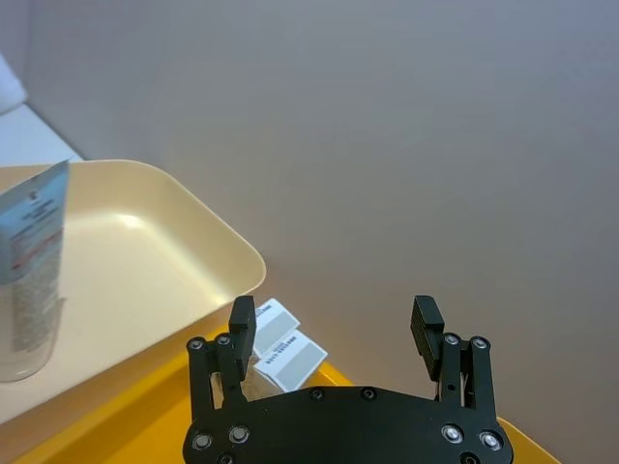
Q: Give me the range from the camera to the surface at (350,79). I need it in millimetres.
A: 335mm
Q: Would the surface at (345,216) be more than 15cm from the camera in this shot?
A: Yep
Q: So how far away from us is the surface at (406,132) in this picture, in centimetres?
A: 32.0cm
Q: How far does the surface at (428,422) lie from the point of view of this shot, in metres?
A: 0.110m
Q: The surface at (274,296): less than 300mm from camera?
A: Nope
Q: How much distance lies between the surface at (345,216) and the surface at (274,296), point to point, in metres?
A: 0.136m
